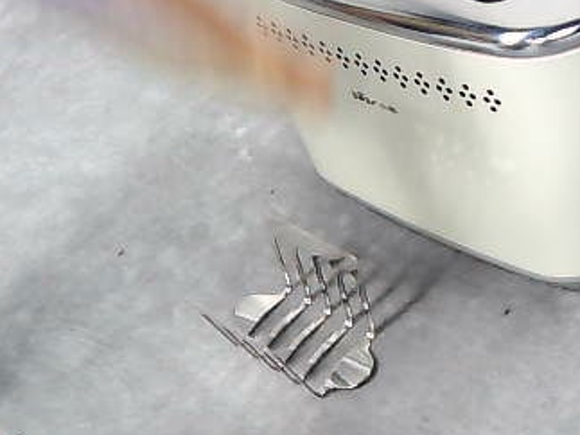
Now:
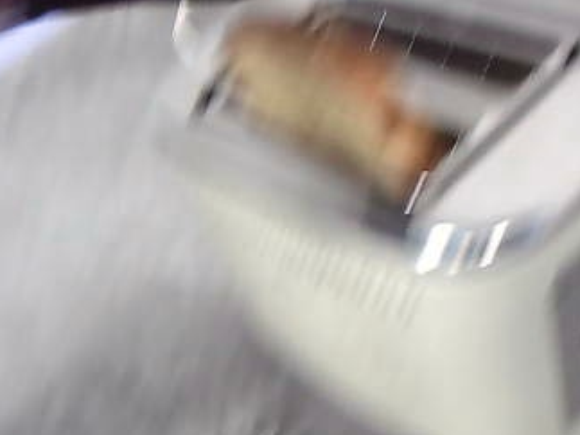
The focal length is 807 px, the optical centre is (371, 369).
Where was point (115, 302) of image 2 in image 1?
[177, 166]
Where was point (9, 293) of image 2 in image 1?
[72, 166]
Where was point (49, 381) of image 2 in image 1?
[123, 239]
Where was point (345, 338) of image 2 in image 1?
[419, 155]
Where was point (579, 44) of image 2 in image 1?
out of view
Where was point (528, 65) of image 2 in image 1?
out of view
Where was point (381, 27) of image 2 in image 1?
out of view
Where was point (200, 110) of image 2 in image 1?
out of view
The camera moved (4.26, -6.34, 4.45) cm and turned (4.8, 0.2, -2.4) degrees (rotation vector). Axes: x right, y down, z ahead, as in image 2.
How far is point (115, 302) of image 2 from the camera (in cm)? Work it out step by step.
Match in image 1: (177, 166)
Lens distortion: small
Without the rotation = (177, 166) rotated by (-4.8, -0.2, 2.4) degrees = (185, 229)
Shift in y = 229 − 302 = -73 px
Pixels from centre = 229 − 369 = -140 px
Depth = (focal length × move down − pixels from centre × move ahead) ÷ shift = (807 × (-6.34) − (-140) × 4.45) ÷ (-73) = (-5116.38 − (-623)) ÷ (-73) = -4493.38 ÷ (-73) = 61.6 cm
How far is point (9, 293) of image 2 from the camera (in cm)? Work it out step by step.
Match in image 1: (72, 166)
Lens distortion: small
Without the rotation = (72, 166) rotated by (-4.8, -0.2, 2.4) degrees = (81, 224)
Shift in x = 81 − 9 = 72 px
Pixels from centre = 81 − 371 = -290 px
Depth = (focal length × move right − pixels from centre × move ahead) ÷ shift = (807 × 4.26 − (-290) × 4.45) ÷ 72 = (3437.82 − (-1290.5)) ÷ 72 = 4728.32 ÷ 72 = 65.7 cm
